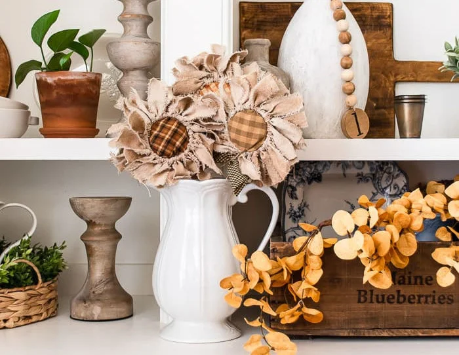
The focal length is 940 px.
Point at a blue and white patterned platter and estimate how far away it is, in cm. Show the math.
Position in the image: (336, 190)
Opposite edges: (283, 205), (402, 170)
Size in pixels = √((402 - 283)² + (205 - 170)²) = 124 px
Real size ≈ 22.6 cm
Distance from the camera = focal length × real size / size in pixels = 940 × 22.6 / 124 = 171.3 cm
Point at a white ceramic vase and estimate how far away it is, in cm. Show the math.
Position in the image: (200, 259)
Opposite edges: (188, 342), (210, 180)
Size in pixels = √((210 - 188)² + (342 - 180)²) = 163 px
Real size ≈ 25.9 cm
Distance from the camera = focal length × real size / size in pixels = 940 × 25.9 / 163 = 149.4 cm
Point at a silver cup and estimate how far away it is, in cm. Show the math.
Position in the image: (410, 114)
Opposite edges: (409, 137), (410, 95)
Size in pixels = √((410 - 409)² + (137 - 95)²) = 42 px
Real size ≈ 7.4 cm
Distance from the camera = focal length × real size / size in pixels = 940 × 7.4 / 42 = 165.6 cm
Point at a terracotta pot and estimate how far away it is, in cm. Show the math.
Position in the image: (69, 103)
Opposite edges: (65, 71), (72, 137)
Size in pixels = √((72 - 65)² + (137 - 71)²) = 66 px
Real size ≈ 11.5 cm
Distance from the camera = focal length × real size / size in pixels = 940 × 11.5 / 66 = 163.8 cm
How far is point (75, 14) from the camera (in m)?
1.859
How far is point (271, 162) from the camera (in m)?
1.425
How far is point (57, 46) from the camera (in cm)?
165.0
